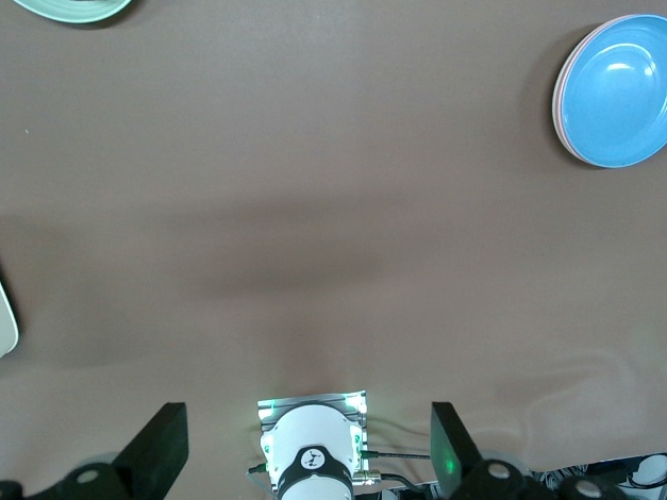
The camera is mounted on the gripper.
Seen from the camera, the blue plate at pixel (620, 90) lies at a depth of 59.5 centimetres.
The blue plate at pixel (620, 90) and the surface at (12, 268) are 92.3 centimetres apart.
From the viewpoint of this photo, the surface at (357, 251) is 64.5 centimetres away.
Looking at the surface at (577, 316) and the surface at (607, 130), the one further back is the surface at (577, 316).
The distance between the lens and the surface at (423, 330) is 70.9 centimetres.
